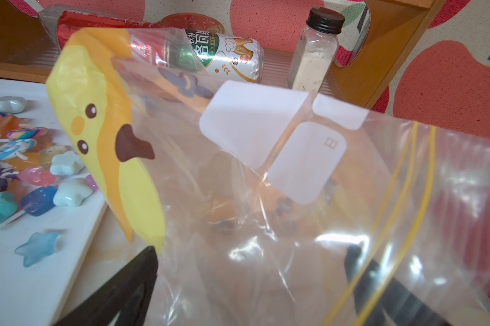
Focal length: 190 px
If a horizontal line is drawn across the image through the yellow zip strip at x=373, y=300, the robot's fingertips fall above it.
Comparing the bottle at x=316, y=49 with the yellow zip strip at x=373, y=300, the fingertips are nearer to the yellow zip strip.
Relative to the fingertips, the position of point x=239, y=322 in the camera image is lower.
